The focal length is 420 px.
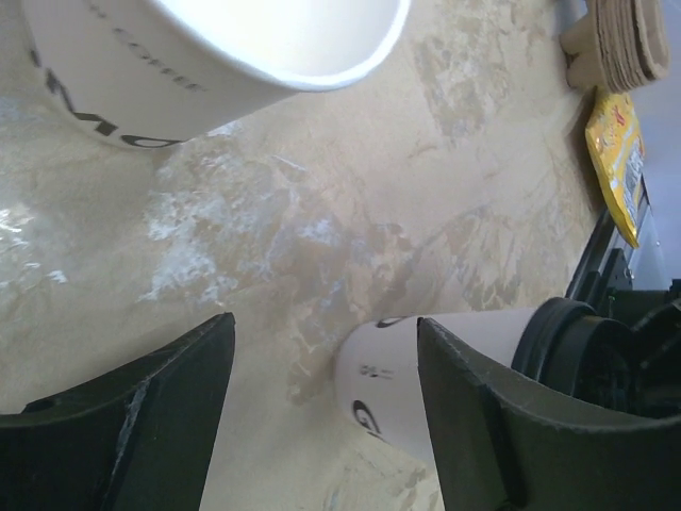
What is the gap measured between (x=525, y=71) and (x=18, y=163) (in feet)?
1.39

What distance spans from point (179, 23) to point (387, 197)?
202mm

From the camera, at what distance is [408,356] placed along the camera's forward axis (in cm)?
18.9

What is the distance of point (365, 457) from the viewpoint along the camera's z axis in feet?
0.78

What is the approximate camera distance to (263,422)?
0.20 m

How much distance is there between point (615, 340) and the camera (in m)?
0.17

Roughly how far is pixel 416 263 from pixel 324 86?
0.659ft

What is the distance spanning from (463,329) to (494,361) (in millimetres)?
88

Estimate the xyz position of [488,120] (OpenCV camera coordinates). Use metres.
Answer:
(0.121, -0.118, 0.354)

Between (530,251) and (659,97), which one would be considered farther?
(659,97)

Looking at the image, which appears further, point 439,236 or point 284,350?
point 439,236

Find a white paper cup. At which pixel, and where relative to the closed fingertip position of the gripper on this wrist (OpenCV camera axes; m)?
[385,371], offset (0.026, 0.028, 0.046)

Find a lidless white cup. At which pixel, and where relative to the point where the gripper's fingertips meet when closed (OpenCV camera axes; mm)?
(213, 53), offset (-16, -61, -74)

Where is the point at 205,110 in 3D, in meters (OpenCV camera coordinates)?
(-0.037, -0.039, 0.109)

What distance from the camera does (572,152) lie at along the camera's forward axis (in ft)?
1.58

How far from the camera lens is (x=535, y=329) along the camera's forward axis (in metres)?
0.16

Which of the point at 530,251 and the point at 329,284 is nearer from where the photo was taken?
the point at 329,284

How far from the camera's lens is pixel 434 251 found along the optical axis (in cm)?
29.2

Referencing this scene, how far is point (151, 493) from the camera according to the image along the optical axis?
3.36 inches
